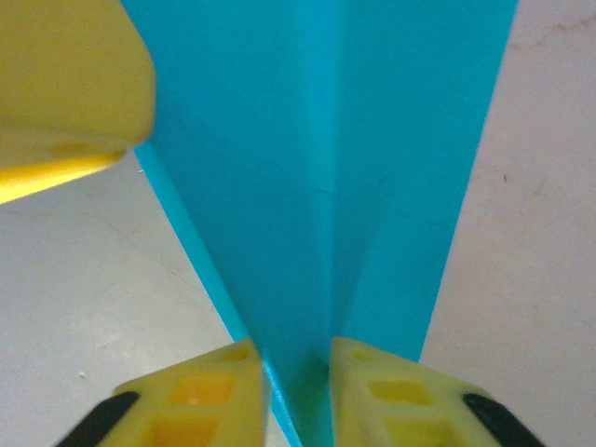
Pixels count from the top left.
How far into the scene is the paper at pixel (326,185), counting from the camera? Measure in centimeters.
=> The paper at pixel (326,185) sits 10.1 centimetres from the camera.
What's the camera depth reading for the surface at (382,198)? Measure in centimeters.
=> The surface at (382,198) is at a depth of 10.0 centimetres.
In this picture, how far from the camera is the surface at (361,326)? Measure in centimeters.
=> The image puts the surface at (361,326) at a depth of 10.1 centimetres.
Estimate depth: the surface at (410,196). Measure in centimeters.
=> From the lens, the surface at (410,196) is about 10.1 centimetres away.
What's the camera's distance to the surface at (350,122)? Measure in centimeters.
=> From the viewpoint of this photo, the surface at (350,122) is 10.0 centimetres away.
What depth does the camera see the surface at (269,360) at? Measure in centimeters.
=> Along the camera's viewing axis, the surface at (269,360) is 9.8 centimetres out.
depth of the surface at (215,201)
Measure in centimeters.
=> From the lens, the surface at (215,201) is about 10.2 centimetres away.
